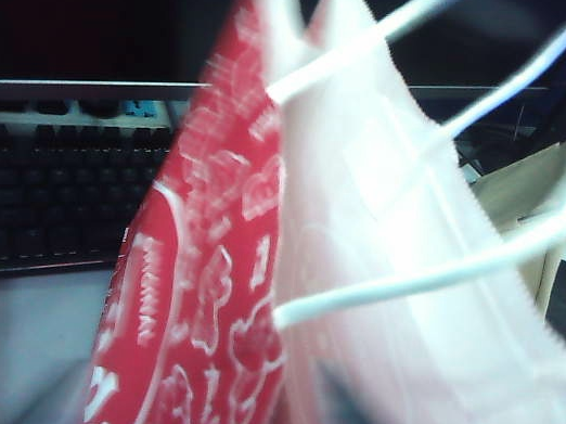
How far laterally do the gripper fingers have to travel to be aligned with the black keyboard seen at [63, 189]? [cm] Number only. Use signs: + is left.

14.8

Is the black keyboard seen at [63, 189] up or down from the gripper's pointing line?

down

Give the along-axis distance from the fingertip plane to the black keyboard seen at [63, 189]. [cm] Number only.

28.8

